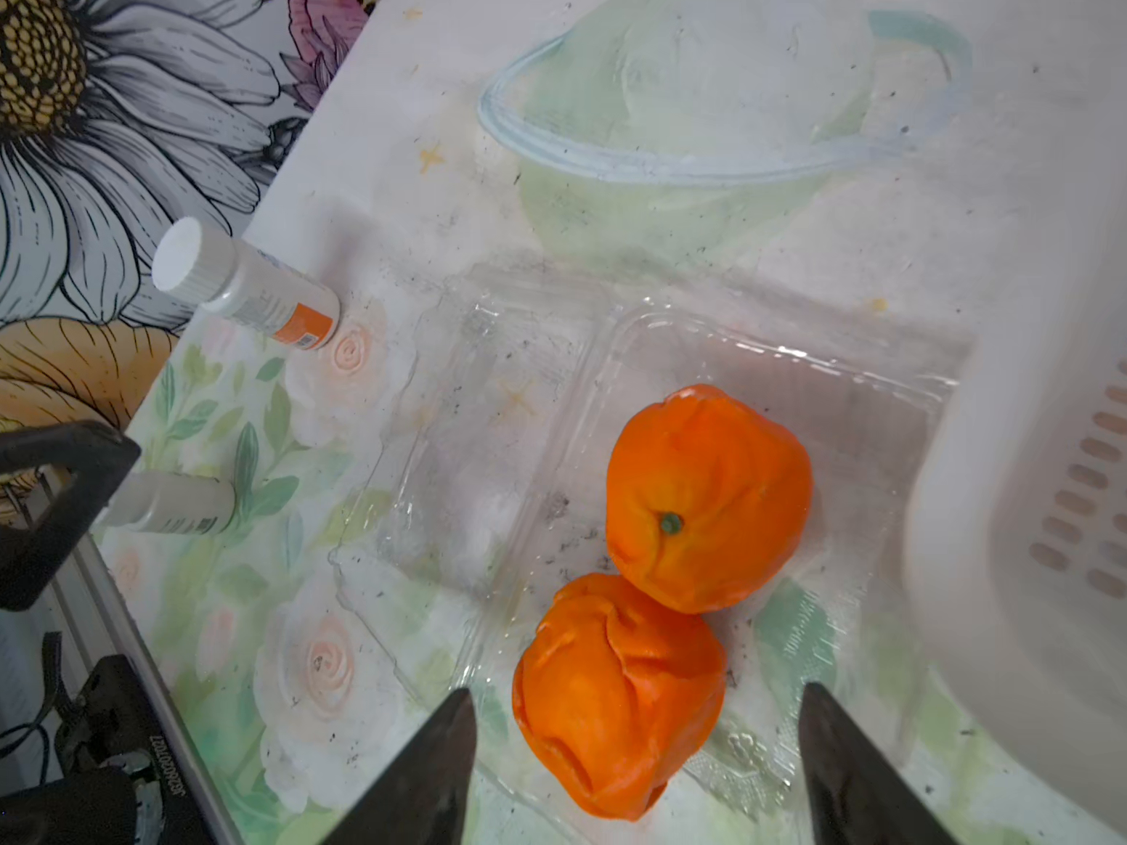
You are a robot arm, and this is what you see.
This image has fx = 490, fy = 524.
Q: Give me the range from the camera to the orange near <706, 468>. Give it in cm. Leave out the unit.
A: 15.1
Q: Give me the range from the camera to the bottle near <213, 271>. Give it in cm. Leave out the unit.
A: 25.5
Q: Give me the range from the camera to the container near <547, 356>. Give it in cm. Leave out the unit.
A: 25.7
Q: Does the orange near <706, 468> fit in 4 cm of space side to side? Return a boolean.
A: false
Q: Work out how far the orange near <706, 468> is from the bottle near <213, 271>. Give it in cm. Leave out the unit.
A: 27.7
